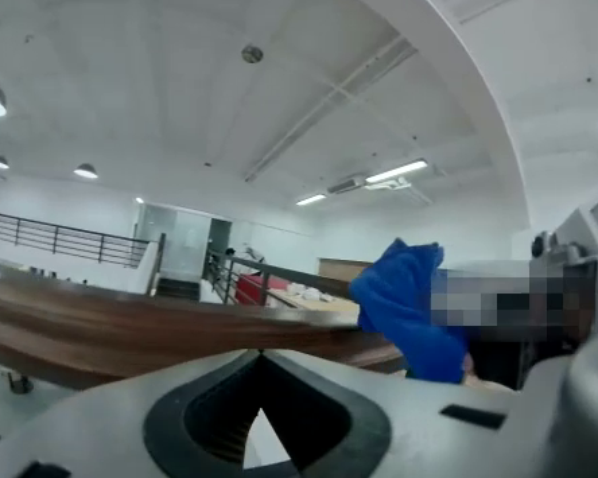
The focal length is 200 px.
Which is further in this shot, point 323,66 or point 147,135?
point 147,135

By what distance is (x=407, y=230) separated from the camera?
15.827 feet

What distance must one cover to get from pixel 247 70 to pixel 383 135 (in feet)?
8.112

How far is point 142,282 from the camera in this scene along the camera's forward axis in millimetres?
3341

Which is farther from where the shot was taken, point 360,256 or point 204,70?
point 360,256

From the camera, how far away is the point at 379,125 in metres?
3.205

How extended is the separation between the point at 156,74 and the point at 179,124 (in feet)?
4.909

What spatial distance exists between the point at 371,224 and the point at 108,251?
769.3 cm

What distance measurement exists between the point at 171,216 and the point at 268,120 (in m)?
5.528

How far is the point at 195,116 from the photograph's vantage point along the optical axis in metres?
3.522

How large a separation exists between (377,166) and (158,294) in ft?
20.742

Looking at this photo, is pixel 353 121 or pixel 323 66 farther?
pixel 353 121

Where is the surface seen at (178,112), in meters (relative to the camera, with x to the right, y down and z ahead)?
(-2.351, -2.670, 3.346)

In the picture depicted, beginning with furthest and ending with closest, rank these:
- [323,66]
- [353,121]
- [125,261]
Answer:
[125,261] → [353,121] → [323,66]

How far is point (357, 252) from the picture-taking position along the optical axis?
603.5 centimetres

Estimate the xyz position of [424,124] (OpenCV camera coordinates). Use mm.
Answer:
(2051, -1800, 2874)

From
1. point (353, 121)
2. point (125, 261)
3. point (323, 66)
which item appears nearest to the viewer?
point (323, 66)

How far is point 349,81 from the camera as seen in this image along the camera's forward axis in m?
2.335

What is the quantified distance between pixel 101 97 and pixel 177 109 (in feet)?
5.433

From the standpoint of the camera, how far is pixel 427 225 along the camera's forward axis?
4.400m

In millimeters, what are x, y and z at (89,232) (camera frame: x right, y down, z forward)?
(-5878, -275, 3953)

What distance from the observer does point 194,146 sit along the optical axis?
4693 mm

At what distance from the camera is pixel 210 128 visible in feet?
13.017
